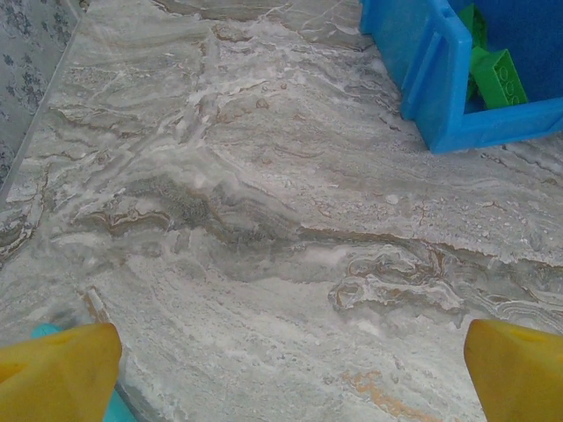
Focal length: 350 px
Q: Guess how far the surface at x=509, y=192 is from the lens. [m]
A: 0.311 meters.
Q: So how much further back is the surface at x=40, y=112 than the surface at x=540, y=372, then (m)?
A: 0.325 meters.
Q: How far back from the lens is the surface at x=232, y=143 (m)?
A: 0.342 meters.
Q: What's the 3D distance the surface at x=61, y=207 to the surface at x=40, y=112 (m)?
A: 0.155 meters.
Q: Measure the surface at x=509, y=192 to the surface at x=232, y=143, straight line. [m]
A: 0.263 meters.
Q: Any idea how far the surface at x=540, y=372 is from the surface at x=68, y=160 (m)?
A: 0.387 meters.
